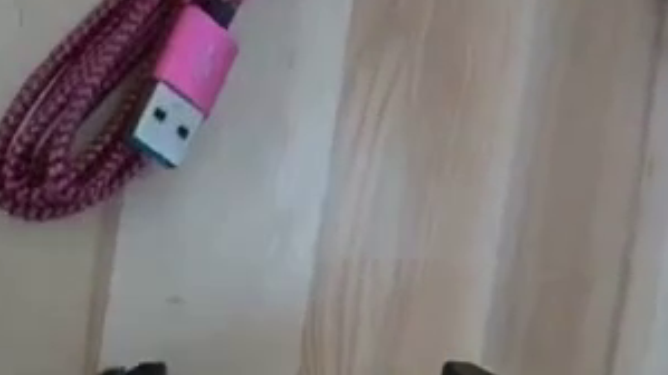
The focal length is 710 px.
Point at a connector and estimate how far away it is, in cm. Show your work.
Position in the image: (199, 52)
Endpoints: (152, 157), (214, 21)
Apparent size = √((214 - 152)² + (157 - 21)²) = 149 px
Physical size ≈ 2.9 cm
Distance from the camera = focal length × physical size / apparent size = 710 × 2.9 / 149 = 13.8 cm
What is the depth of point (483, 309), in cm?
16.5
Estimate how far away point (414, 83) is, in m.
0.161
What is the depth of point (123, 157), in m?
0.139
